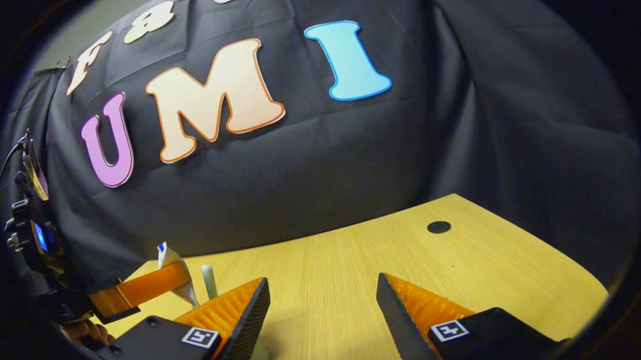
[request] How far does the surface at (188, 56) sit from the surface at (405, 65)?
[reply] 59.8cm.
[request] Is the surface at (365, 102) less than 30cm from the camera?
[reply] No.
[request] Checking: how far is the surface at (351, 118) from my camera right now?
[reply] 50.2cm.
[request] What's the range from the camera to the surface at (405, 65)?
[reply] 47.0cm.
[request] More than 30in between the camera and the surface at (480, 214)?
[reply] No.
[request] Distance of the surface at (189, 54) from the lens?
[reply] 42.7cm.
